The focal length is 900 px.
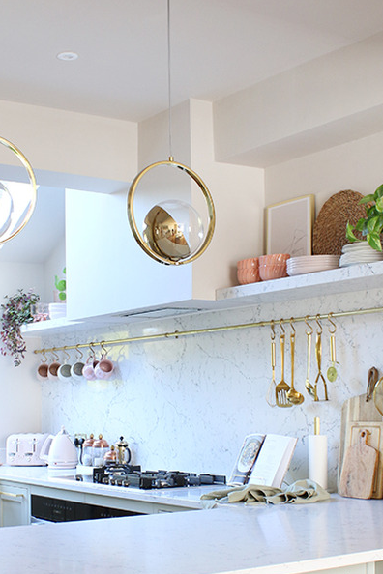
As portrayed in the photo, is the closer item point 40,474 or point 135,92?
point 135,92

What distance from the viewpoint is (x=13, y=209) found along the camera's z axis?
97.2 inches

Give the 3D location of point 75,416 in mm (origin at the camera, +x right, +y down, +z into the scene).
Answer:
(-709, 798, 5472)

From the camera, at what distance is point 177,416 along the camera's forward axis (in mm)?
4475

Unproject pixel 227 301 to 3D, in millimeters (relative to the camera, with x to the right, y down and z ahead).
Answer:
(155, 62, 3862)

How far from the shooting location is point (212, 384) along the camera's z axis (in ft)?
14.0

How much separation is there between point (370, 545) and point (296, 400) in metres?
1.46

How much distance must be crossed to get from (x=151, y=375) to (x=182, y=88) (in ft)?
5.29

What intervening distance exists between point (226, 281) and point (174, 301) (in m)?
0.24

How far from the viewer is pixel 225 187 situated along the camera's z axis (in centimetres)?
396

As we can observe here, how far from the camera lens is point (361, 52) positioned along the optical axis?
3.28 meters

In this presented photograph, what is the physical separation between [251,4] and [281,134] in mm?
723

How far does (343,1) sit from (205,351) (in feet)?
6.16

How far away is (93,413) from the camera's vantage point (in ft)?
17.3

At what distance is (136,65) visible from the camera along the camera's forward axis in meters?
3.45

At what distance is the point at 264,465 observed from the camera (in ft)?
12.0

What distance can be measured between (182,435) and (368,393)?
48.6 inches

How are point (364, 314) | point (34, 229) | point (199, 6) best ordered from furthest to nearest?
point (34, 229)
point (364, 314)
point (199, 6)

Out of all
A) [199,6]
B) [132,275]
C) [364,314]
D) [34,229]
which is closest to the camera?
[199,6]

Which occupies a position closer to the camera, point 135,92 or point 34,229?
point 135,92

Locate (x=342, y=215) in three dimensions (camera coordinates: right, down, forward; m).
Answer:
(0.60, -0.28, 3.63)

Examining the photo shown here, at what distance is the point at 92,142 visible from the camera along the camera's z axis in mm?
4017

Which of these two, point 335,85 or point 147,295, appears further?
point 147,295
